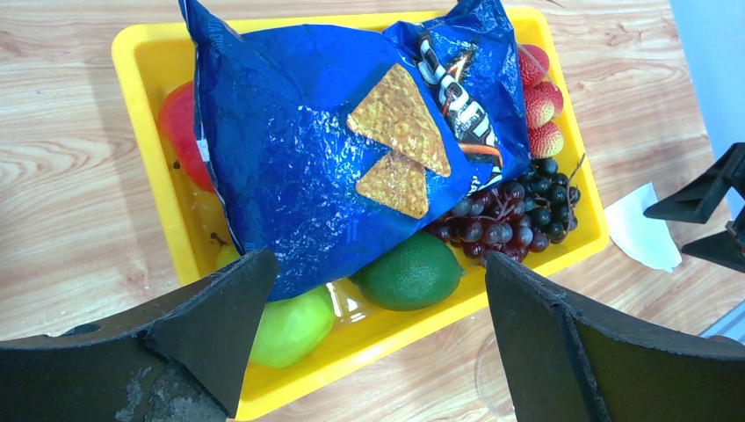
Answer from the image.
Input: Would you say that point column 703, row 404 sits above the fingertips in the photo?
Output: no
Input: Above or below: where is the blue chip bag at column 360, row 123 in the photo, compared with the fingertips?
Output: above
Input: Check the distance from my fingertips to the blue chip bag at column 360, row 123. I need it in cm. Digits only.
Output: 8.9
